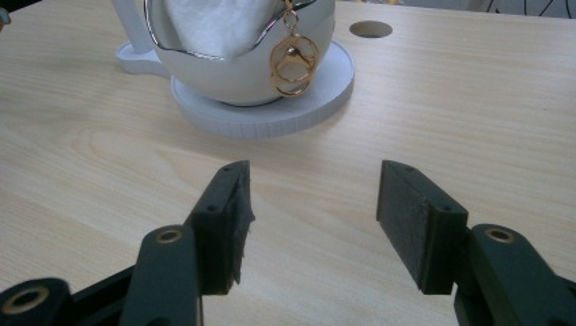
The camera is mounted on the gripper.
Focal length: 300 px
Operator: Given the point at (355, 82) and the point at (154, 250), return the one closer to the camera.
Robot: The point at (154, 250).
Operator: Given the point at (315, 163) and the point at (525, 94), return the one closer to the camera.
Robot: The point at (315, 163).
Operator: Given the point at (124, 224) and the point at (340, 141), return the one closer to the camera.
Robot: The point at (124, 224).
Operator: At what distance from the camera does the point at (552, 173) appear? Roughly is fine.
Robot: Around 194 millimetres.
